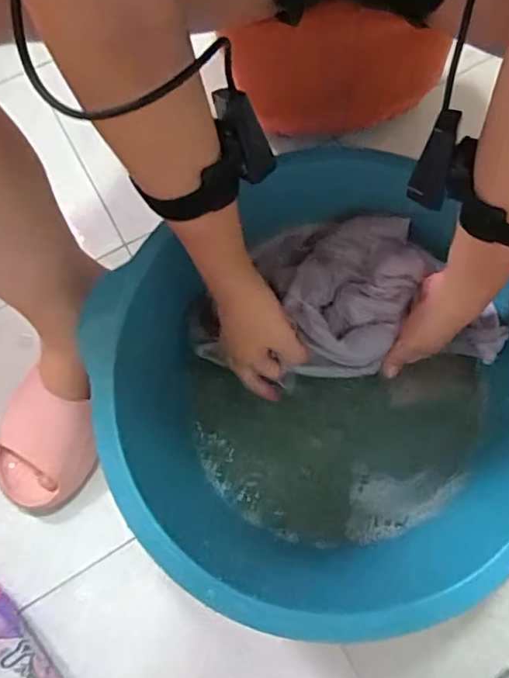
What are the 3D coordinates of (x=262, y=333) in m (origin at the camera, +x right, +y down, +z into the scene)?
(0.011, -0.008, 0.483)

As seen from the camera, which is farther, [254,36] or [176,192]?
[254,36]

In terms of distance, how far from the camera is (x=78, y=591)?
1.984ft

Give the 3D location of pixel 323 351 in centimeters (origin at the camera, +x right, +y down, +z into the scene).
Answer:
(6.7, 0.9, 51.4)

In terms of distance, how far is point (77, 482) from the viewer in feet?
2.017

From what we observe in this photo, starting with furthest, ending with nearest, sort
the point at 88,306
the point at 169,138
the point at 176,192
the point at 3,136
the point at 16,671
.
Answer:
1. the point at 16,671
2. the point at 88,306
3. the point at 3,136
4. the point at 176,192
5. the point at 169,138

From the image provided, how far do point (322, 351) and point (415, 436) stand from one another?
148 millimetres

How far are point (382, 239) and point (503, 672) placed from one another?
0.436 metres

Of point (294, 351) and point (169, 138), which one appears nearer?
point (169, 138)

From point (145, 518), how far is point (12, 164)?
0.286 metres

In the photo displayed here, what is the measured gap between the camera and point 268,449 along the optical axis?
0.582 metres

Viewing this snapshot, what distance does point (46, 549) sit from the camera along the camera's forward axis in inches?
24.32

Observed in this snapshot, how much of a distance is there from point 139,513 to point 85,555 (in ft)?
0.665

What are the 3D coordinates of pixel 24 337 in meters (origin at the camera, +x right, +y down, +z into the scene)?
(-0.251, -0.008, 0.673)

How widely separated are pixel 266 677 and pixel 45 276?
1.434ft

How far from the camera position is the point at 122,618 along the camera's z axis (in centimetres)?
59.8

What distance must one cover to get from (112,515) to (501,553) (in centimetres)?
38.1

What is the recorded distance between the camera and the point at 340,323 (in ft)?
1.740

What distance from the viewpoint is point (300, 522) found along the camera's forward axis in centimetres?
56.1

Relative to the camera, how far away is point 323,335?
51.1 cm

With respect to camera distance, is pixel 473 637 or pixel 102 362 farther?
pixel 473 637

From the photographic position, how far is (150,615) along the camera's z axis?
597 millimetres

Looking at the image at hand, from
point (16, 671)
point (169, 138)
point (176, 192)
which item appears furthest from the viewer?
point (16, 671)
